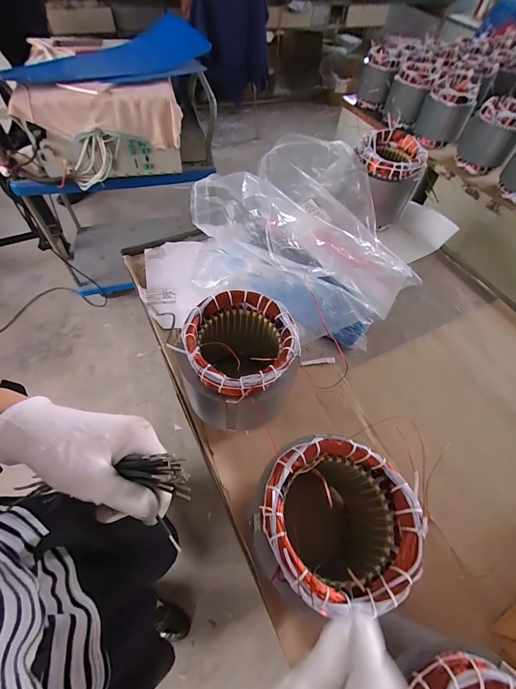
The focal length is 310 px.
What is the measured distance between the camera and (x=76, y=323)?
5.085ft

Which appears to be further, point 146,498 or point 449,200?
point 449,200

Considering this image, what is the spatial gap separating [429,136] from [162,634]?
1.906 m

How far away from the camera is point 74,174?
101.3 centimetres

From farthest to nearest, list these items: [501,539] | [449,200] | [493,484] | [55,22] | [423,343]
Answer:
[55,22], [449,200], [423,343], [493,484], [501,539]

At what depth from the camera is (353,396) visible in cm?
51.6

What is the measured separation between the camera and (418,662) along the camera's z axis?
238 millimetres

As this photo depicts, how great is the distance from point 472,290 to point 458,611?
22.33 inches

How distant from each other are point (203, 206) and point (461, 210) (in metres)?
1.050

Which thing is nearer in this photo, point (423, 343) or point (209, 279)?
point (209, 279)

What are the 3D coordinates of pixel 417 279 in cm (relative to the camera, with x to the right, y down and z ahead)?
(31.0, -12.7, 60.4)

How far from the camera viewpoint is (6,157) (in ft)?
3.150

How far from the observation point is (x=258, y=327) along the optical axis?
17.22 inches

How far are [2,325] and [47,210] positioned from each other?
624 millimetres

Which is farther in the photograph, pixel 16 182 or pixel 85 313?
pixel 85 313

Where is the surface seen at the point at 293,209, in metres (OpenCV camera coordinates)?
(0.050, -0.193, 0.443)

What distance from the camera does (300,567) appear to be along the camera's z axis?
24.2 cm

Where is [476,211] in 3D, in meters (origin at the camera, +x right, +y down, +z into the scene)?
(0.755, -0.459, 1.073)

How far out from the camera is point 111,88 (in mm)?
884

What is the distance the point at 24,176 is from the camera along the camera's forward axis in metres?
1.018

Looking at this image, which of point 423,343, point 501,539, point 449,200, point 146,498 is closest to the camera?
point 146,498

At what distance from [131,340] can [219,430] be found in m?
1.253

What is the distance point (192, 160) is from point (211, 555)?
57.10 inches
